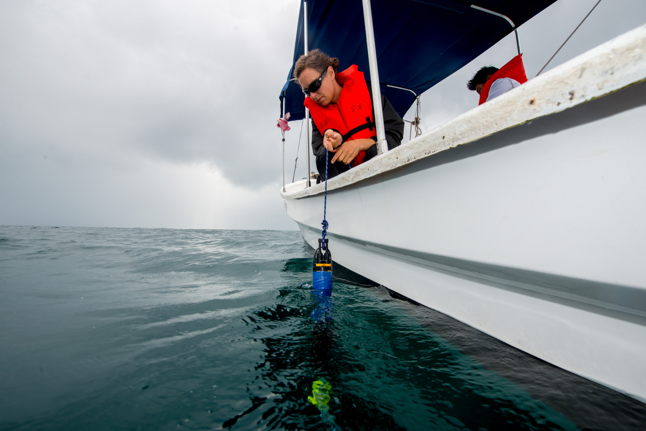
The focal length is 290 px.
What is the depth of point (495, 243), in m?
0.81
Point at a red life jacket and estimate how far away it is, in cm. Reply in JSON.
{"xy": [347, 111], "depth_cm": 155.3}
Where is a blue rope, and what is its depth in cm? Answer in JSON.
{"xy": [325, 199], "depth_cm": 147.3}
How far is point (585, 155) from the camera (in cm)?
64.8
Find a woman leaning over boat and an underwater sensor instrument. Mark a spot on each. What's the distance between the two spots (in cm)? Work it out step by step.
Woman leaning over boat: pixel (342, 112), depth ≈ 163.5 cm
Underwater sensor instrument: pixel (322, 267), depth ≈ 128.5 cm
Difference in the image plane ≈ 80.8 cm
Depth difference = 163.5 - 128.5 = 35.0 cm
Total distance = √(difference in the image plane² + depth difference²) = √(80.8² + 35.0²) = 88.1 cm
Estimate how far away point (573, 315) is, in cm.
75.2
